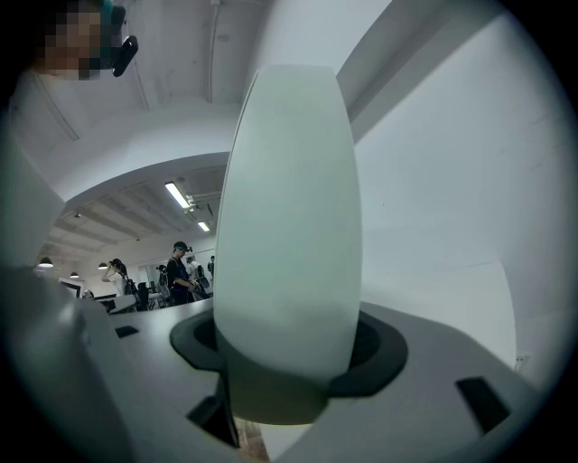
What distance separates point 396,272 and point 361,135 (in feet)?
1.900

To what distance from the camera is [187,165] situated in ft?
3.917

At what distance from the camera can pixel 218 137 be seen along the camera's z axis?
124.2 cm

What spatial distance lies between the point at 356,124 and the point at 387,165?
22.5cm

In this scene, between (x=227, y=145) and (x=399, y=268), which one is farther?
(x=227, y=145)

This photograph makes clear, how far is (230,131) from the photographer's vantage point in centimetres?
131.1

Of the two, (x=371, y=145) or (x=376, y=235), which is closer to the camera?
(x=371, y=145)

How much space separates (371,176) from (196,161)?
158.9 centimetres

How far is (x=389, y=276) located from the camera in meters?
0.489

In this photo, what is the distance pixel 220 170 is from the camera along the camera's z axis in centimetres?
265.5

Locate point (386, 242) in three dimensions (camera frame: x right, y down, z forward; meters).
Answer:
(0.401, 0.056, 0.485)

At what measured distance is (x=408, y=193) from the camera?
1.198ft

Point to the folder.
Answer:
(289, 235)

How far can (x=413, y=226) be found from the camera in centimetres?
37.6

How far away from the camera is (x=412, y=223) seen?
377mm

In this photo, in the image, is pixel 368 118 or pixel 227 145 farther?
pixel 227 145

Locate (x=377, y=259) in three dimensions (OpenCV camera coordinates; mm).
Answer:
(396, 133, 537)
